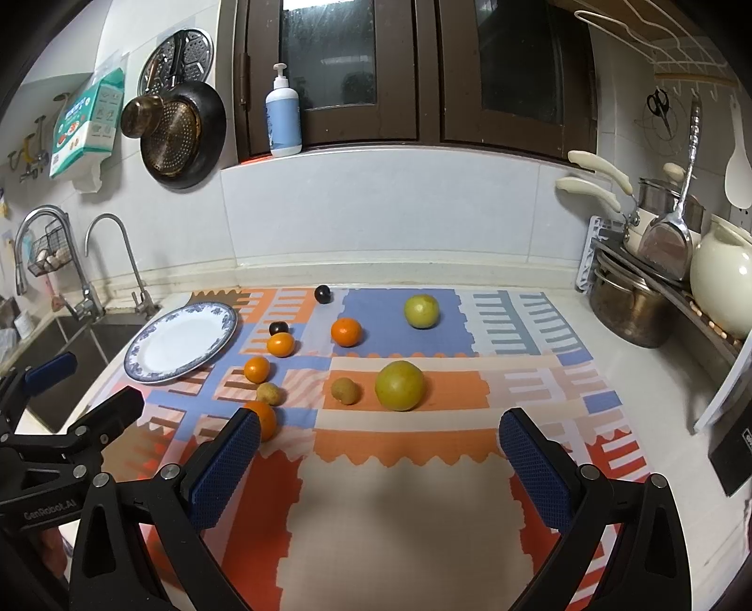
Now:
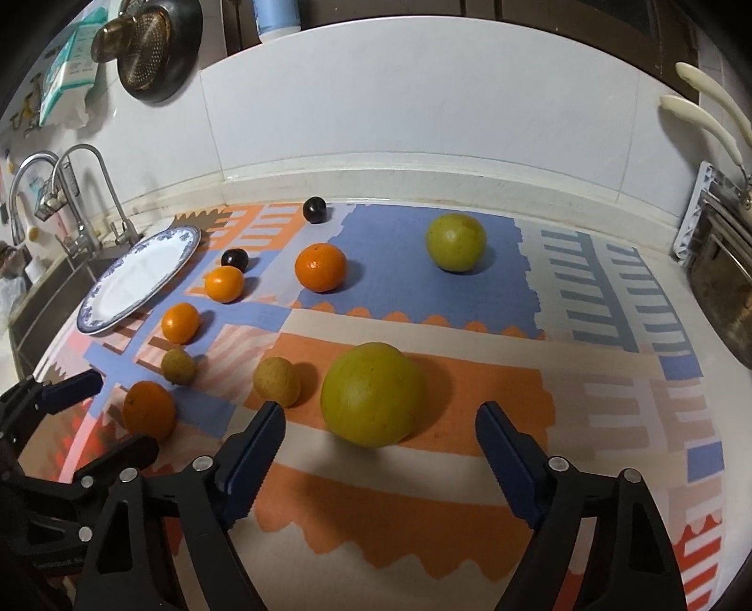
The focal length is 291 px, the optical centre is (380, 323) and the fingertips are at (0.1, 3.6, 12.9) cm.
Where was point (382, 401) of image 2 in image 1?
[411, 384]
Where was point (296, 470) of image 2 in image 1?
[367, 432]
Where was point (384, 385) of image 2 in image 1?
[410, 376]
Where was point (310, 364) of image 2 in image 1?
[357, 383]
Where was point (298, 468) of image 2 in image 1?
[367, 430]
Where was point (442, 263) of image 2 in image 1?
[415, 324]
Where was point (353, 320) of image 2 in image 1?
[371, 360]
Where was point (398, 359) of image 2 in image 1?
[410, 366]
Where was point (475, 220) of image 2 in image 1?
[431, 296]
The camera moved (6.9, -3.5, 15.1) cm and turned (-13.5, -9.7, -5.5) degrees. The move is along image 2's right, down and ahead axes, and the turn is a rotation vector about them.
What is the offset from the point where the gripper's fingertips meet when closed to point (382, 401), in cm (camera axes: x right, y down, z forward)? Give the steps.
In image 1: (411, 384)
Lens distortion: small
Corrected for the turn = (411, 384) rotated by (13.5, 9.7, 5.5) degrees = (458, 320)
Shift in y = 320 - 401 = -81 px
Pixels from centre = 320 - 323 = -3 px
Depth = (focal length · move down - pixels from centre · move ahead) / shift = (291 · (-3.5) - (-3) · 15.1) / (-81) = (-1018.5 - (-45.3)) / (-81) = -973.2 / (-81) = 12.0 cm
Right of the camera = (x - centre x) · depth / focal length = (382 - 380) · 12.0 / 291 = 0.1 cm
Down from the camera = (y - centre y) · depth / focal length = (401 - 323) · 12.0 / 291 = 3.2 cm
From the fingertips = (right, down, depth) - fingertips = (0.1, 3.2, 12.0) - (0.1, 3.6, 12.9) = (0.0, -0.4, -0.9) cm
Would the fingertips close on that exact spot? yes
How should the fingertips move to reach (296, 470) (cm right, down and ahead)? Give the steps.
In image 1: (367, 432)
Lens distortion: too large to triangulate
Depth ≈ 13.1 cm
Right of the camera ≈ -4.3 cm
Down from the camera ≈ 7.5 cm
From the fingertips = (right, down, depth) - fingertips = (-4.3, 7.5, 13.1) - (0.1, 3.6, 12.9) = (-4.4, 3.9, 0.2) cm
Would the fingertips close on that exact spot? no
